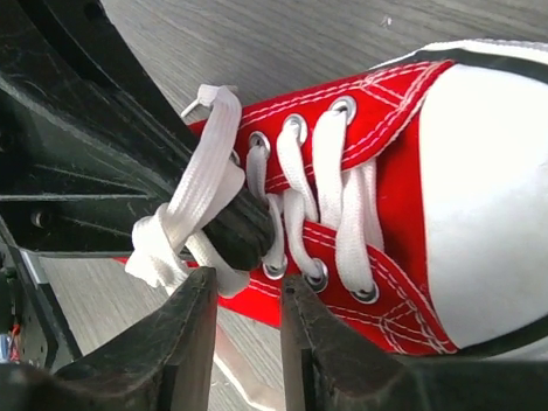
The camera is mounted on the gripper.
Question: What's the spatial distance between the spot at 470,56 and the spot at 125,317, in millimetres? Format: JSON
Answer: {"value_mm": 279}

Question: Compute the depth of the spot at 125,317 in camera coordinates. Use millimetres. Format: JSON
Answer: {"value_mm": 331}

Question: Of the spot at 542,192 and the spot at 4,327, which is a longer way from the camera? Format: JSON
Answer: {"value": "spot at 4,327"}

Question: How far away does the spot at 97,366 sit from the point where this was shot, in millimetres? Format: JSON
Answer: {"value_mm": 75}

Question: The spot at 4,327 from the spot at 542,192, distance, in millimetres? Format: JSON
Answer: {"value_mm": 495}

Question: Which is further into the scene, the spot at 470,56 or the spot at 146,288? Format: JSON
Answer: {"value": "spot at 146,288"}

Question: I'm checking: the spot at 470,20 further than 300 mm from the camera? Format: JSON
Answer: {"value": false}

